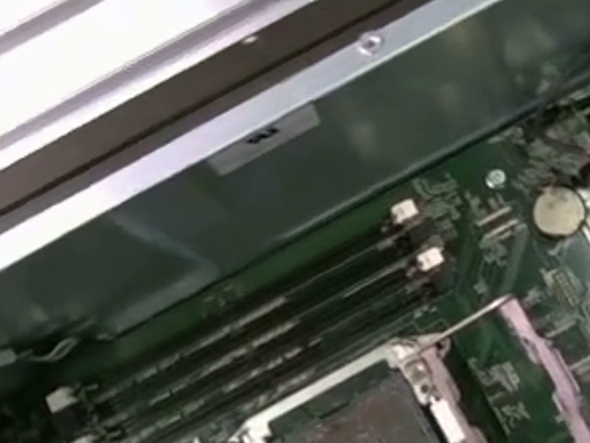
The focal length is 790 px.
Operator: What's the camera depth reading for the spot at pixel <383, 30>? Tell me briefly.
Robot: About 172 millimeters from the camera.
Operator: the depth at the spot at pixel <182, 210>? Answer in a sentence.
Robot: The spot at pixel <182, 210> sits about 228 millimeters away.
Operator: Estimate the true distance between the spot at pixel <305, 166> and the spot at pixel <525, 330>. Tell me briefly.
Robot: Approximately 99 millimeters.
